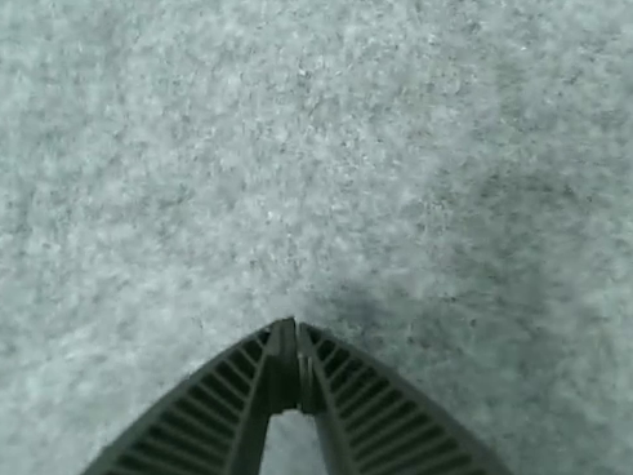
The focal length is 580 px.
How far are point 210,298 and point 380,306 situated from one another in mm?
47

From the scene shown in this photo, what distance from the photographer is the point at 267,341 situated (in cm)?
12.6

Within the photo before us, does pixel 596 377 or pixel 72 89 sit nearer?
pixel 596 377

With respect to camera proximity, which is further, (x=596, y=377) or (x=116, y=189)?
(x=116, y=189)

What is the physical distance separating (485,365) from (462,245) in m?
0.03

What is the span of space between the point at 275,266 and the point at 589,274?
8.6 centimetres

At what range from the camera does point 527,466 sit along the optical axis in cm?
14.5

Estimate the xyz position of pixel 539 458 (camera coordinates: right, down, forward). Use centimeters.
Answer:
(5.6, 5.5, 14.5)

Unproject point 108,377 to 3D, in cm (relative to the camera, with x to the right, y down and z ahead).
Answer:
(-5.5, 3.7, 15.7)

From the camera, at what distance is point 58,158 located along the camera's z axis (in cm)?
17.7

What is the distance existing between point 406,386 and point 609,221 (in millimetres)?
92

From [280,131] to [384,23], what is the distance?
1.91 inches

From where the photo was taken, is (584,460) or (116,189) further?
(116,189)

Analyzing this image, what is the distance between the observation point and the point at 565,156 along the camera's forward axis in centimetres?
16.7

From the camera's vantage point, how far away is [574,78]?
17.3 centimetres

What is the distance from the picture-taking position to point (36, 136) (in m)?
0.18

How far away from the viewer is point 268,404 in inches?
4.66

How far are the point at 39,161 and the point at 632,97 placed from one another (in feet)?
0.58

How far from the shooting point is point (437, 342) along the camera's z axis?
15.5 cm

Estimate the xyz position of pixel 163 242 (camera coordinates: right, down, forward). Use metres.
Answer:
(-0.044, 0.001, 0.167)

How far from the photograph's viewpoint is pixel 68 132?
0.18 m
